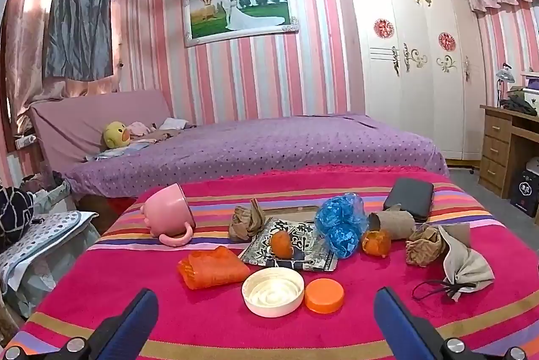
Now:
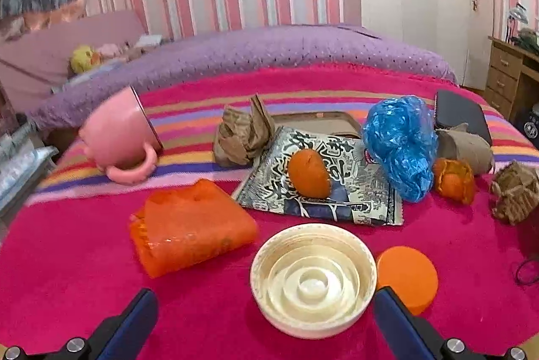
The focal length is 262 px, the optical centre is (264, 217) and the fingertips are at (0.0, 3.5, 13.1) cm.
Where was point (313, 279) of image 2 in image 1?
[274, 293]
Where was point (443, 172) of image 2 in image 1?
[365, 239]
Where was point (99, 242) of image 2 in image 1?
[153, 275]
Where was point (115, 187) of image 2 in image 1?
[163, 247]
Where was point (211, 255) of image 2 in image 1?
[224, 282]
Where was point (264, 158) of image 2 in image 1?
[258, 236]
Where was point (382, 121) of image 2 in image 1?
[324, 212]
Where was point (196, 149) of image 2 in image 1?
[217, 229]
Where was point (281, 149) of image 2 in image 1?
[268, 231]
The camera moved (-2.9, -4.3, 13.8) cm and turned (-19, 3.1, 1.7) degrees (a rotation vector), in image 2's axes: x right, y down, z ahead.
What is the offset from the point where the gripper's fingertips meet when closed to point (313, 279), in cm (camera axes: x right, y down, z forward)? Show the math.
Same point in image 1: (274, 293)
Lens distortion: small
Corrected for the turn = (274, 293) rotated by (19, -3.1, -1.7) degrees = (260, 204)
Shift in y = 204 - 279 = -75 px
Pixels from centre = 204 - 217 = -13 px
Depth = (focal length · move down - pixels from centre · move ahead) / shift = (262 · (-4.3) - (-13) · 13.8) / (-75) = (-1126.6 - (-179.4)) / (-75) = -947.2 / (-75) = 12.6 cm
Right of the camera ≈ 2.5 cm
Down from the camera ≈ 3.1 cm
From the fingertips = (right, down, depth) - fingertips = (2.5, 3.1, 12.6) - (0.0, 3.5, 13.1) = (2.5, -0.4, -0.5) cm
Between the fingers? maybe
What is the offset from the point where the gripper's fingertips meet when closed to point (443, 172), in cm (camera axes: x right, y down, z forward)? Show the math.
Same point in image 1: (365, 239)
Lens distortion: too large to triangulate
Estimated depth ≈ 16.2 cm
Right of the camera ≈ 13.5 cm
Down from the camera ≈ -3.4 cm
From the fingertips = (right, down, depth) - fingertips = (13.5, -3.4, 16.2) - (0.0, 3.5, 13.1) = (13.5, -6.9, 3.1) cm
Between the fingers? no
